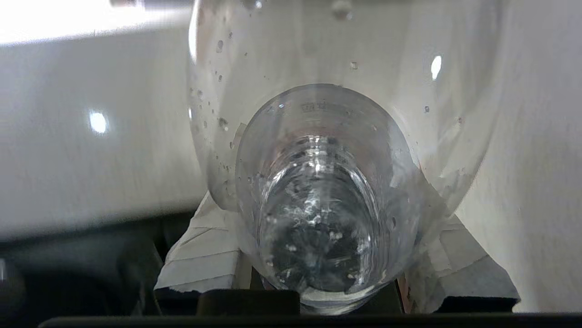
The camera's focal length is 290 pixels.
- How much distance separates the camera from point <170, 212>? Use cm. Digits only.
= 24.1
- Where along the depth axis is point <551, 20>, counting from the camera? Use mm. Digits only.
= 300
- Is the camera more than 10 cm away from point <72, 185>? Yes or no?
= yes
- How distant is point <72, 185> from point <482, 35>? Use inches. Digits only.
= 15.9
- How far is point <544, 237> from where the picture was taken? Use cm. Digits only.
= 22.7
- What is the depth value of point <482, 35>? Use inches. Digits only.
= 11.3
